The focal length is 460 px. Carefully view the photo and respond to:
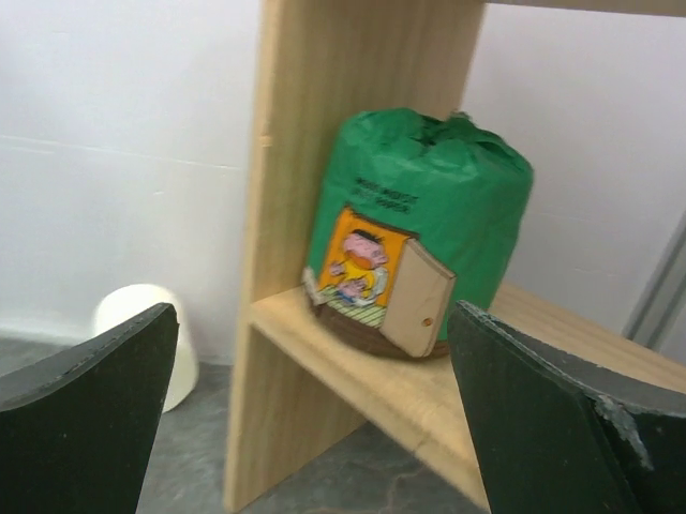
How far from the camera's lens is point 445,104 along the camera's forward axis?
1.211 ft

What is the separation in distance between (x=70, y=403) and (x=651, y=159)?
583 millimetres

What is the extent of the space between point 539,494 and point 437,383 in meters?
0.165

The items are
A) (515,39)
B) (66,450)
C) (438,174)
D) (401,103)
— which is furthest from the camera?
(515,39)

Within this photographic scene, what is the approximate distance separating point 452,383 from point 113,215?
1.389ft

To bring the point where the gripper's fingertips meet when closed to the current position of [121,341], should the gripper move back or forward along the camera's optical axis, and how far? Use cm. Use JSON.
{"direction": "back", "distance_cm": 4.4}

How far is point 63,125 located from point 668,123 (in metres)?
0.627

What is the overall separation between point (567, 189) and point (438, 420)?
39.0 cm

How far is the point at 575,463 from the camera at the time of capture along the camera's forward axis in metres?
0.080

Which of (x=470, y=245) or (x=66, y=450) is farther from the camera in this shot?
(x=470, y=245)

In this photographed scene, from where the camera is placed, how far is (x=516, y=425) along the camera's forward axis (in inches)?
4.03

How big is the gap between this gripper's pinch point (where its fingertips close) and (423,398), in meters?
0.120

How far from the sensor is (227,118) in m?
0.471

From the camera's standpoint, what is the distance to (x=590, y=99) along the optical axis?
48.7cm

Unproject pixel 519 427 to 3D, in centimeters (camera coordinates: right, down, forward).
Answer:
(3.8, 3.7, 10.1)

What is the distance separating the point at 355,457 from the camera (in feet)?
1.532

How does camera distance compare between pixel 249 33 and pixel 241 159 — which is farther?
pixel 241 159

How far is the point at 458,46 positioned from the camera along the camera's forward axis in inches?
13.80

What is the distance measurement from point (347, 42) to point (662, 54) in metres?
0.376

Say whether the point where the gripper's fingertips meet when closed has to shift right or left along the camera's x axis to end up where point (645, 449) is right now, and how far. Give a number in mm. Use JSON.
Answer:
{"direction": "right", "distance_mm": 50}

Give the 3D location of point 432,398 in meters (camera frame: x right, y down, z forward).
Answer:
(0.046, 0.074, 0.243)

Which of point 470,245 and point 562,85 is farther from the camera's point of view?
point 562,85

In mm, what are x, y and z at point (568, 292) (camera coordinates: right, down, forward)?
(272, 44, 576)

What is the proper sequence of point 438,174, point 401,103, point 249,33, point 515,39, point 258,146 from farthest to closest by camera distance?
point 515,39 → point 249,33 → point 401,103 → point 258,146 → point 438,174

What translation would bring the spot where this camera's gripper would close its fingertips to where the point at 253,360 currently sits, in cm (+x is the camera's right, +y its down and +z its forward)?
(-5.3, 5.5, 17.2)

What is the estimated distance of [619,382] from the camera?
8.5 cm

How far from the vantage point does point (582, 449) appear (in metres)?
0.078
